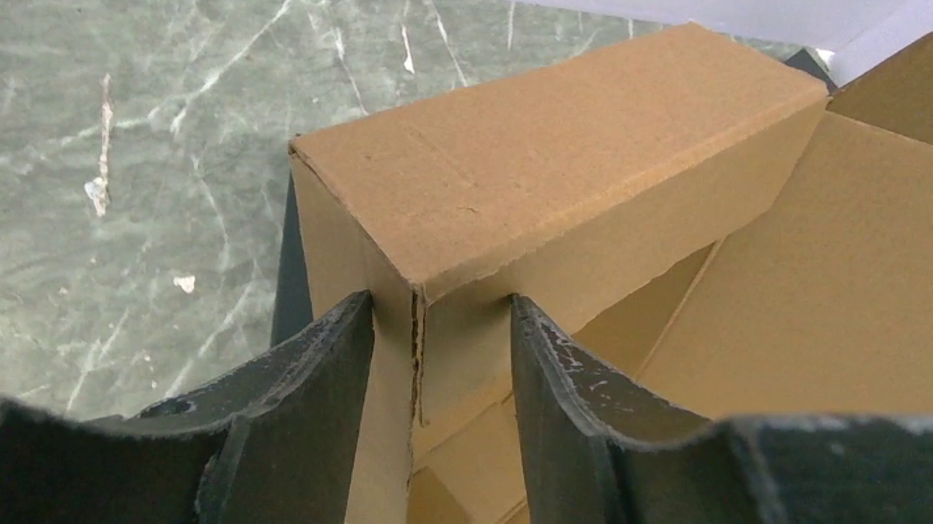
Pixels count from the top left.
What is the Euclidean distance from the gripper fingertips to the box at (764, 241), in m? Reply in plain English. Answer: Straight-line range from the fingertips to the box at (764, 241): 0.18 metres.
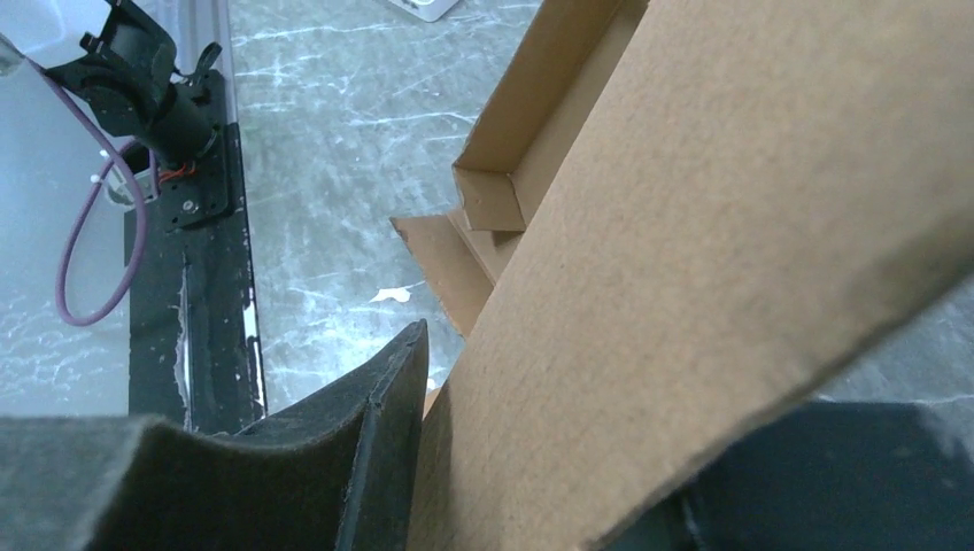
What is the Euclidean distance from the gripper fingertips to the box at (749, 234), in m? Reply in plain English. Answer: Straight-line range from the fingertips to the box at (749, 234): 0.10 metres.
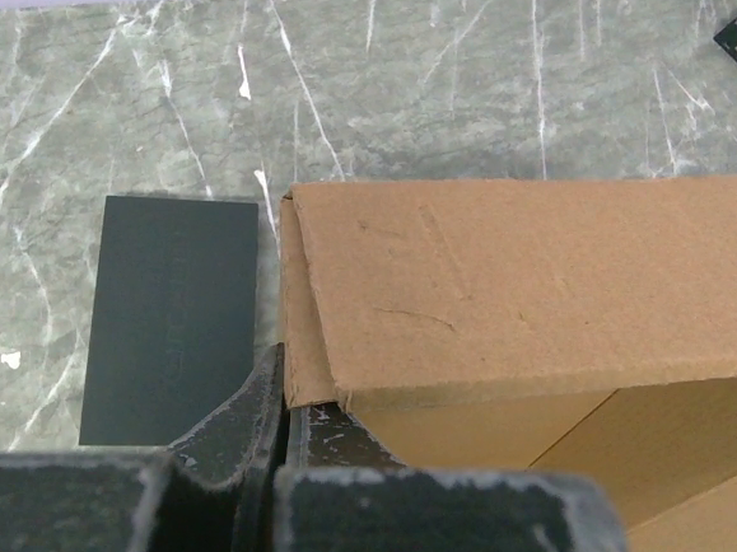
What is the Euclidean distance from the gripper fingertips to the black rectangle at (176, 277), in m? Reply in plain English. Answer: Straight-line range from the fingertips to the black rectangle at (176, 277): 0.22 metres.
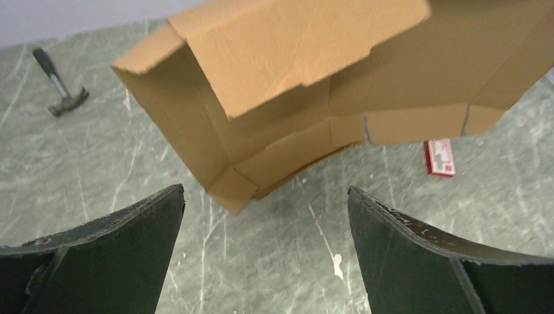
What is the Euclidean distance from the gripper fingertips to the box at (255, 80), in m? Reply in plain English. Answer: Straight-line range from the fingertips to the box at (255, 80): 0.09 metres.
